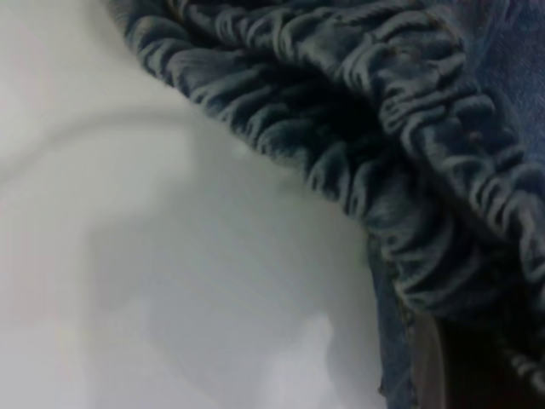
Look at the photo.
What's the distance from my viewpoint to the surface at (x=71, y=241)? Approximately 6.2 in.
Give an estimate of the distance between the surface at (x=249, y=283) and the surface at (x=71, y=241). Approximately 2.2 in.
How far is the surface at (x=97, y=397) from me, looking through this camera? Approximately 6.4 in.
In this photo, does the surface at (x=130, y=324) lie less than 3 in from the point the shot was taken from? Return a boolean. False
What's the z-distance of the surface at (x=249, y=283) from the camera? Approximately 6.6 in.
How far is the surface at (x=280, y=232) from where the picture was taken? Approximately 6.6 in.
